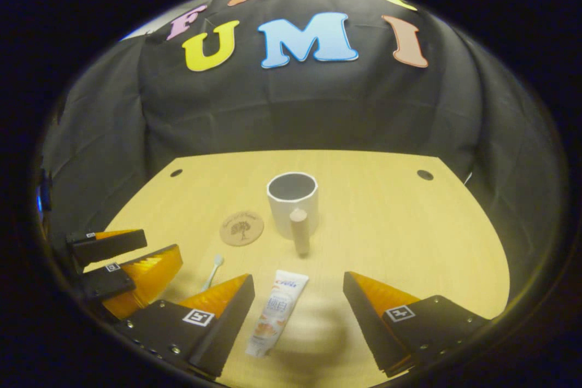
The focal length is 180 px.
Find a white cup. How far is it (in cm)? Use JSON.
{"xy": [291, 187], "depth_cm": 31.2}
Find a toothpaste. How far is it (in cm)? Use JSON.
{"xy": [288, 284], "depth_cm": 22.1}
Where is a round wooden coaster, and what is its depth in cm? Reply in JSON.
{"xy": [242, 225], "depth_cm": 32.5}
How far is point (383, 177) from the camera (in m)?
0.434
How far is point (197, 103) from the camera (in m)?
0.555
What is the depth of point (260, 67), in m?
0.464
